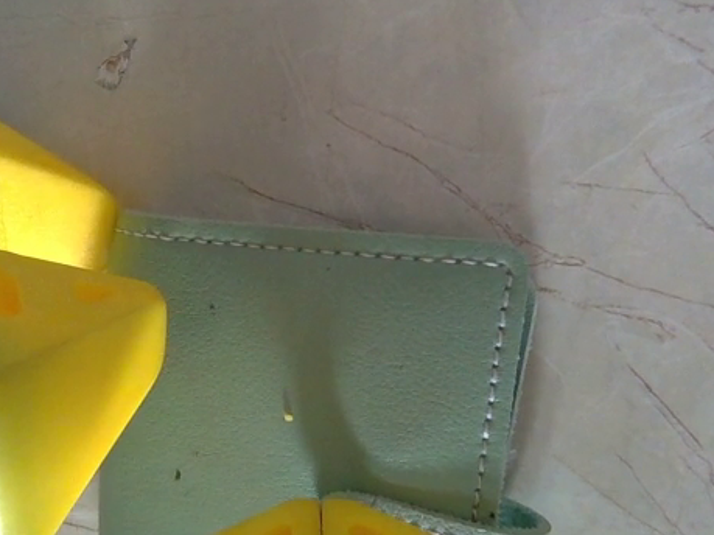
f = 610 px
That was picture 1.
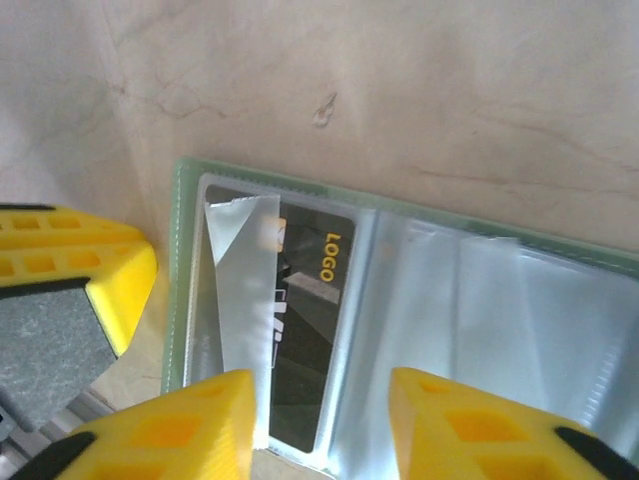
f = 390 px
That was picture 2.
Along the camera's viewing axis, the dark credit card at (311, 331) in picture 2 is 12.7 cm out.
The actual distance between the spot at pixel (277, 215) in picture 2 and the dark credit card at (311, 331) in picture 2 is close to 3.9 cm.
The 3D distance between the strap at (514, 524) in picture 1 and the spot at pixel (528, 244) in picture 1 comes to 4.7 cm.
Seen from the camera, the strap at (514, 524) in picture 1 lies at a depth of 10.1 cm.
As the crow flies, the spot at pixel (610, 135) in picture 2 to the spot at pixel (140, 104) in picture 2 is 15.5 cm.
